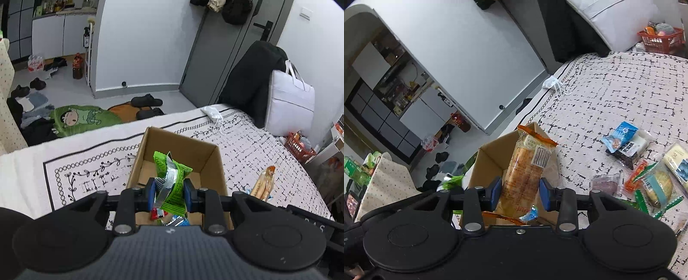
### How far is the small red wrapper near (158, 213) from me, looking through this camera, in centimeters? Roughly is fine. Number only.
26

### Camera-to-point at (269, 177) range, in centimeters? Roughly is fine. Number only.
17

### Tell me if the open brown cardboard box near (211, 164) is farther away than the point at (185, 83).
Nope.

